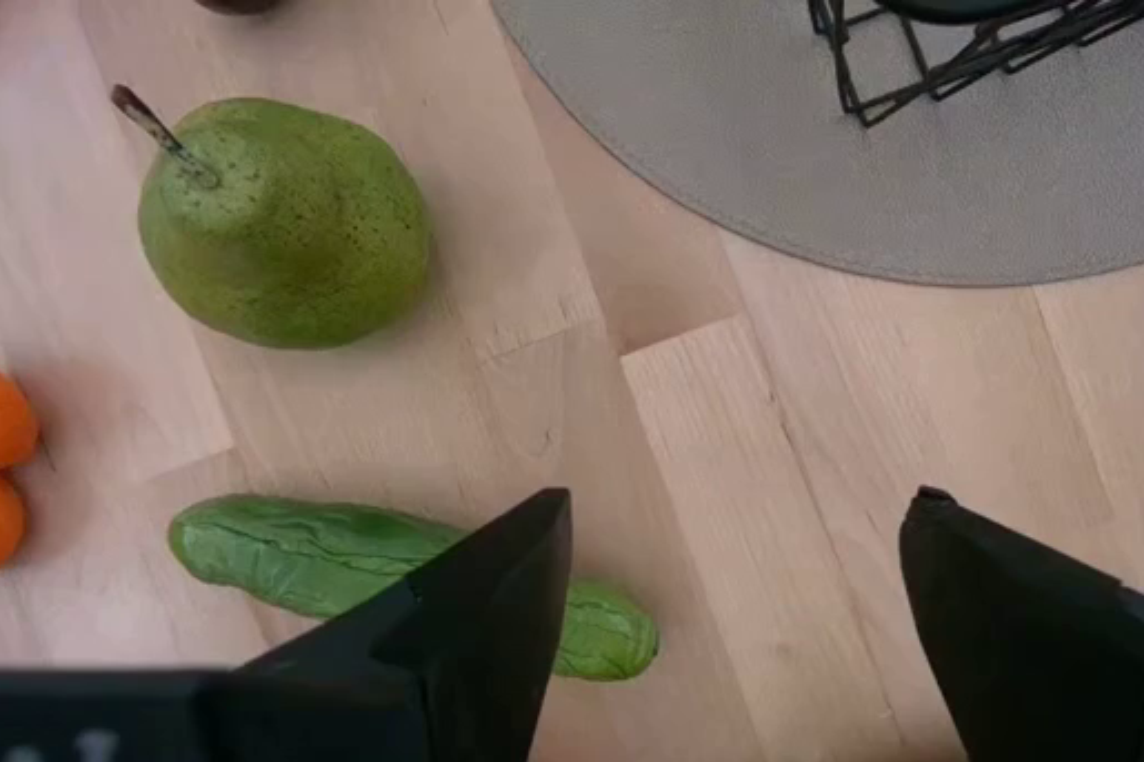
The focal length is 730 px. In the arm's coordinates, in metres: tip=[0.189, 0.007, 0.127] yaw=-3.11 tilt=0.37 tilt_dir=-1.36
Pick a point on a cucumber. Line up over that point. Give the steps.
Cucumber: at (340, 565)
Where the gripper would land: (726, 458)
Offset right in the image ≈ -0.114 m
Offset up in the image ≈ -0.029 m
Image right, in the arm's axes = (cos(yaw), sin(yaw)) = (cos(-3.11), sin(-3.11)) = (-1.000, -0.032)
Image up, in the arm's axes = (-sin(yaw), cos(yaw)) = (0.032, -1.000)
Move = offset right × image right + offset up × image up = -0.114 × (-1.000, -0.032) + (-0.029) × (0.032, -1.000) = (0.113, 0.033) m
New position = tip + move = (0.189, 0.007) + (0.113, 0.033) = (0.302, 0.040) m
Length of the move = √(0.113² + 0.033²) = 0.118 m
Lined up already (within 0.02 m)? 0.118 ≥ 0.02, so no
